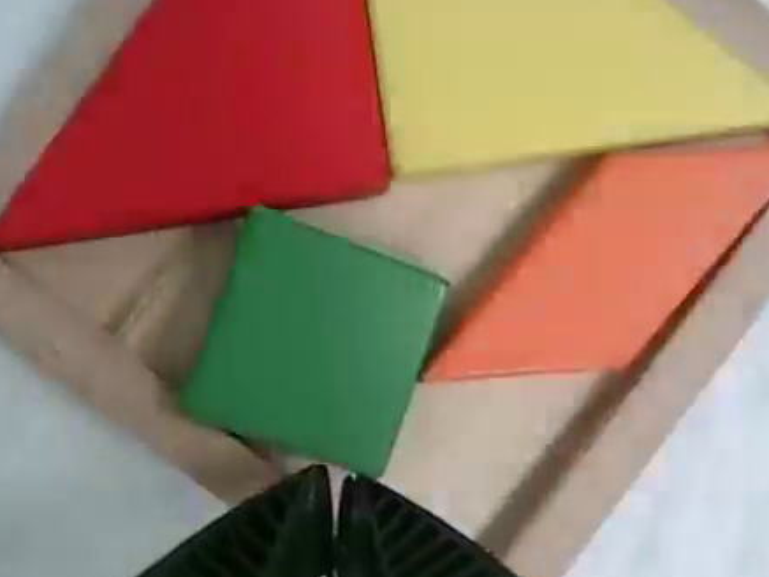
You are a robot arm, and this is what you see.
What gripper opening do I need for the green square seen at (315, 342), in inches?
1.4 inches

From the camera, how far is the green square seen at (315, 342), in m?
0.134 meters

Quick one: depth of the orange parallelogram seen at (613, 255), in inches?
5.2 inches

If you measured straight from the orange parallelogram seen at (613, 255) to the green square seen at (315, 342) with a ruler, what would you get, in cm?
5.2 centimeters

